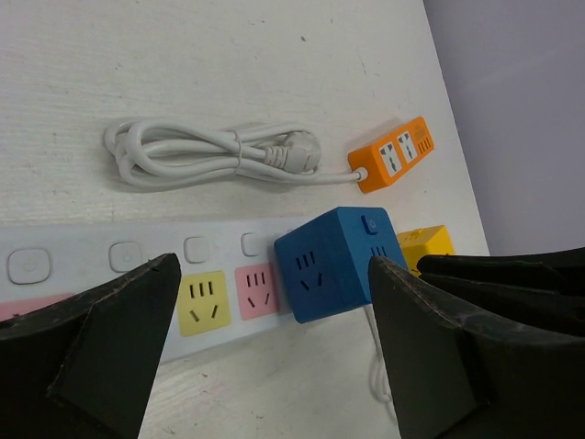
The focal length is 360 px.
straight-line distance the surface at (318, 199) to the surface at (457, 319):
27.0 centimeters
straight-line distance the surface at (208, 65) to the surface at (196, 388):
23.9 centimeters
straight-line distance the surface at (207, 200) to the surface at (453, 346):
21.4 centimeters
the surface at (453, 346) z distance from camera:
7.5 centimeters
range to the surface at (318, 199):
34.8 centimeters
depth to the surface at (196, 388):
22.8 centimeters
